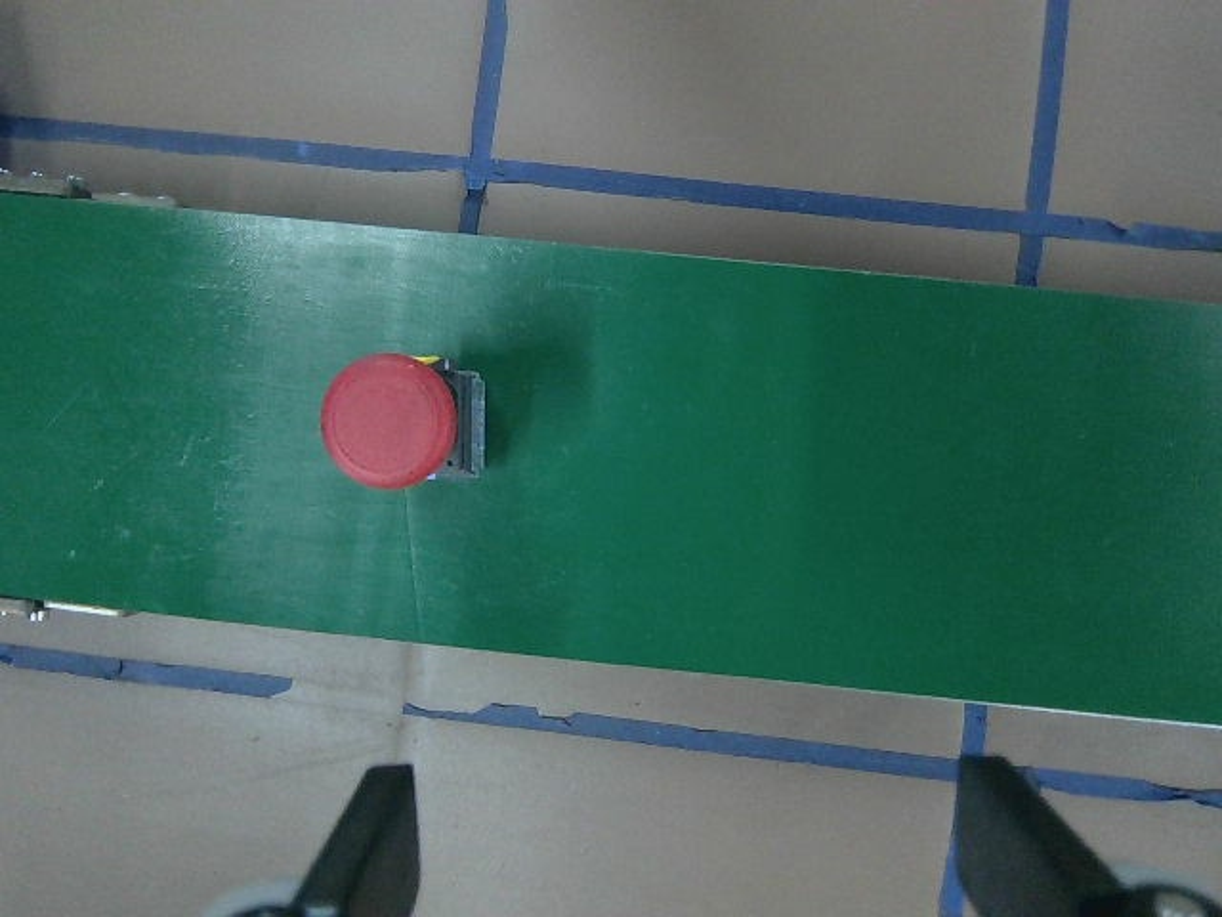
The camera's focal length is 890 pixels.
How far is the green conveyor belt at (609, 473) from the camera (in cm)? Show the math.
Physical size ≈ 14.7 cm
Endpoints: (592, 657), (630, 252)
Size in pixels = √((630 − 592)² + (657 − 252)²) = 407 px
Distance = focal length × physical size / size in pixels = 890 × 14.7 / 407 = 32.1 cm
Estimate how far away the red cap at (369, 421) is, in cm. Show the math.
Physical size ≈ 4.0 cm
Endpoints: (321, 421), (457, 421)
Size in pixels = 457 − 321 = 136 px
Distance = focal length × physical size / size in pixels = 890 × 4.0 / 136 = 26.2 cm
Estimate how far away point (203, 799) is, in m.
0.40
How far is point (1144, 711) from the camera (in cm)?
31.5
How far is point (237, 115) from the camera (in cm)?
39.6
